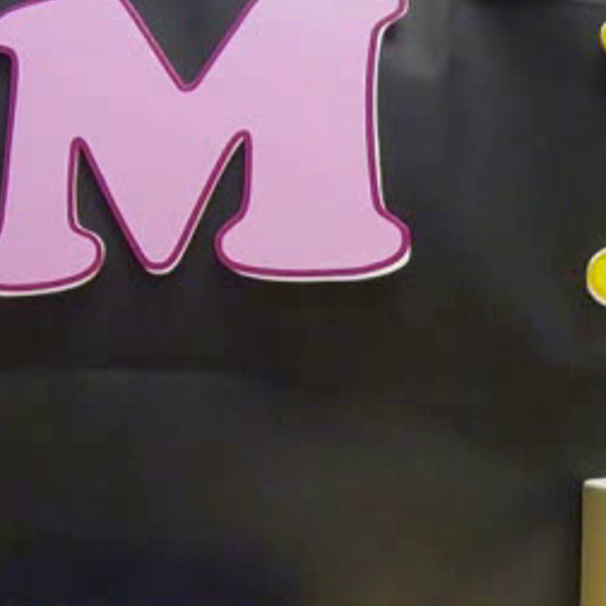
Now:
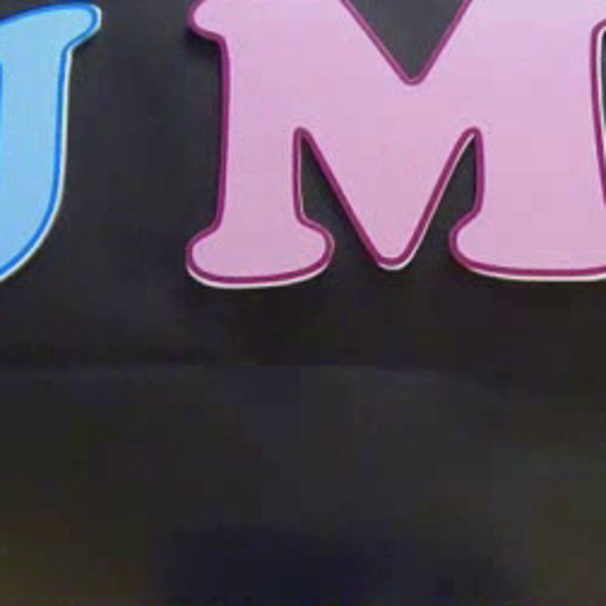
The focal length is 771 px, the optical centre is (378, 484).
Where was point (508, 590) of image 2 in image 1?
[295, 590]
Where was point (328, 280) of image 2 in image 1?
[99, 286]
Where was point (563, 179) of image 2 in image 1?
[332, 179]
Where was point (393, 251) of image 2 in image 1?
[160, 255]
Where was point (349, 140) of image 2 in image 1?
[123, 148]
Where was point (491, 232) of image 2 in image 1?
[256, 234]
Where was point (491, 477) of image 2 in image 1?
[262, 478]
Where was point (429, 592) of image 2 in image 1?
[202, 591]
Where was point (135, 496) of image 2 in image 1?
out of view
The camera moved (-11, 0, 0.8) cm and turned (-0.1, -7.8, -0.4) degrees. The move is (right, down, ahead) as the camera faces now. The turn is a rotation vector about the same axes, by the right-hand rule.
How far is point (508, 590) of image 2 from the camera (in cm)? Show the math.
Same point in image 1: (295, 590)
Lens distortion: too large to triangulate
Depth by eye: about 70.2 cm
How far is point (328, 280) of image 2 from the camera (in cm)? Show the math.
Same point in image 1: (99, 286)
Lens distortion: too large to triangulate
Depth by eye: about 63.7 cm
